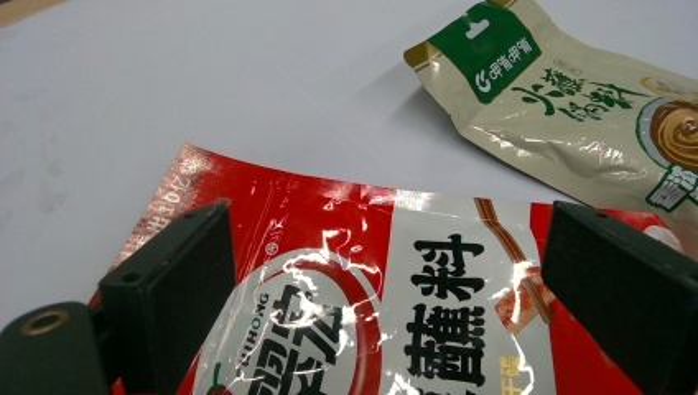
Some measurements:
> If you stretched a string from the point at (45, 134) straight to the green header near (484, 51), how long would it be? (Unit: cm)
25.2 cm
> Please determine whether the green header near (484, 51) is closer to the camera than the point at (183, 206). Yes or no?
no
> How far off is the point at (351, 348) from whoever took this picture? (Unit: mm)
129 mm
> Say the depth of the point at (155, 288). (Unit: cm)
6.1 cm
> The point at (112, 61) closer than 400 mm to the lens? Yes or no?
yes
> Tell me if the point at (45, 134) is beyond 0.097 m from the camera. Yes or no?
yes
